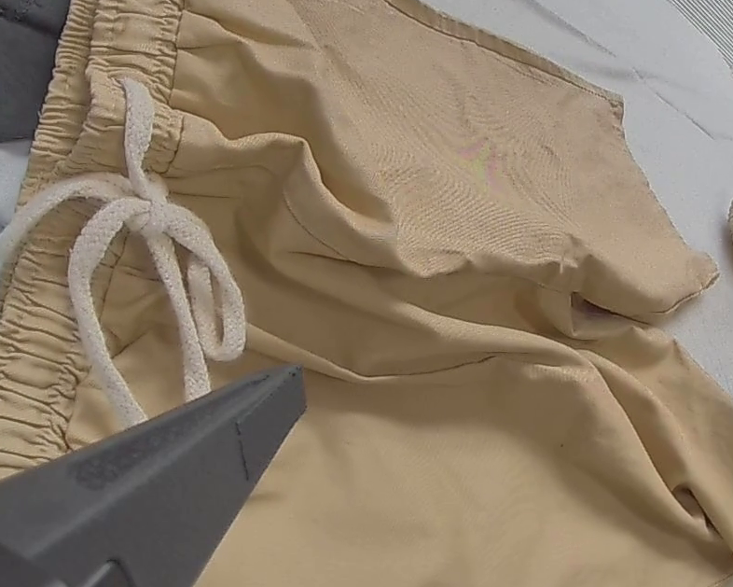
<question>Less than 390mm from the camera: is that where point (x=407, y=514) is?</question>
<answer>Yes.</answer>
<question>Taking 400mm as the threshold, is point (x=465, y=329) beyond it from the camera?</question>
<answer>No.</answer>
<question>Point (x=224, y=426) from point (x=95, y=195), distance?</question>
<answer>90mm.</answer>
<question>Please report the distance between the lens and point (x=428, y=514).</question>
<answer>205mm.</answer>
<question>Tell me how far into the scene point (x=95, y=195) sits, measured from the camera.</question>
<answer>138mm.</answer>
